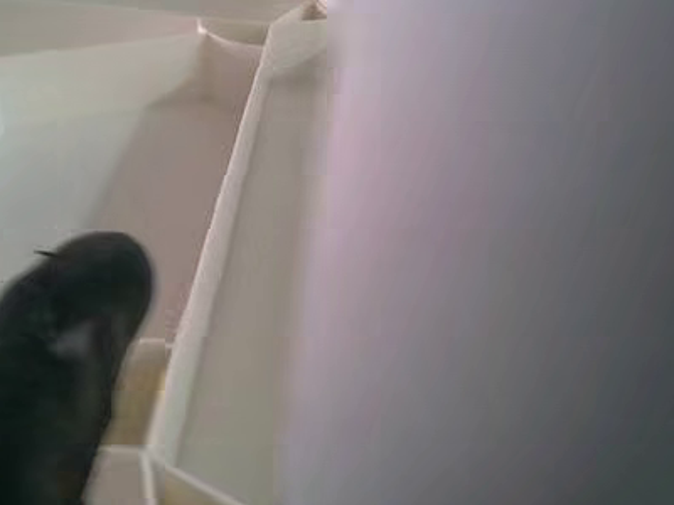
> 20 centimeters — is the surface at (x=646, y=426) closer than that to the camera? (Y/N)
Y
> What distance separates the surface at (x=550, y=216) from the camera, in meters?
Looks like 0.085 meters.
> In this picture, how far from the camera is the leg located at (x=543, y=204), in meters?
It's 0.086 meters away.
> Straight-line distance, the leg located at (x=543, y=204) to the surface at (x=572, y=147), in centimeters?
My estimate is 0.8 centimeters.
